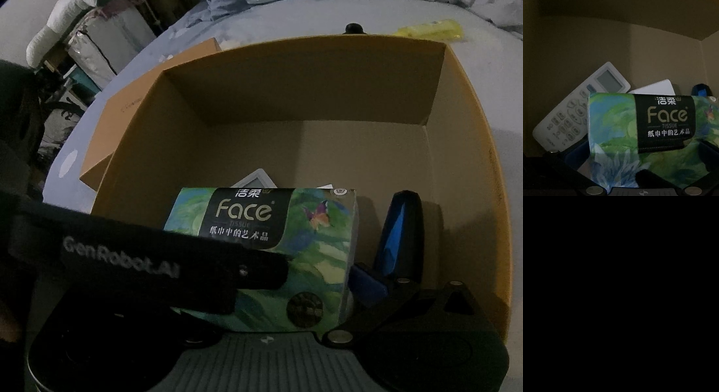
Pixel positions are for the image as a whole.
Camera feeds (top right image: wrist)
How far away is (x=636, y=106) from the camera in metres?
0.12

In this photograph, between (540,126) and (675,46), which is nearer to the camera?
(540,126)

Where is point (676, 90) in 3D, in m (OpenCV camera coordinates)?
(0.081, -0.012, 0.242)

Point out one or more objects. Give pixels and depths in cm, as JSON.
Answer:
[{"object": "white card", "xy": [655, 88], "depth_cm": 20.3}, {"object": "white remote control", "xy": [581, 108], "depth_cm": 18.2}, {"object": "open cardboard box", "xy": [534, 52], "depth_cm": 18.2}]

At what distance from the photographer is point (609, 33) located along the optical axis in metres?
0.23

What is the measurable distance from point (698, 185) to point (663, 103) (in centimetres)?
7.3

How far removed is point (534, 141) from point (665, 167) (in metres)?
0.14

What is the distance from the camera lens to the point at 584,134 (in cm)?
17.7

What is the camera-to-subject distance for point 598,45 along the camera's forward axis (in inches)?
8.63

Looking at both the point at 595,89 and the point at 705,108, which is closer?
the point at 705,108

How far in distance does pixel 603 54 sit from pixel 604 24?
0.158 ft

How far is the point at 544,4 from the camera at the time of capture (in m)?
0.18

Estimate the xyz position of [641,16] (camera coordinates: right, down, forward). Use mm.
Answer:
(27, -118, 225)

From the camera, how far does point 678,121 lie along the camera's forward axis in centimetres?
12.4

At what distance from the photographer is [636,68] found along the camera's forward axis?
0.23 m

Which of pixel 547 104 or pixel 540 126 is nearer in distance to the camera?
pixel 540 126

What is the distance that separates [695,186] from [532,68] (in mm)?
197

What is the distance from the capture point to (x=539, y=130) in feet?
0.53
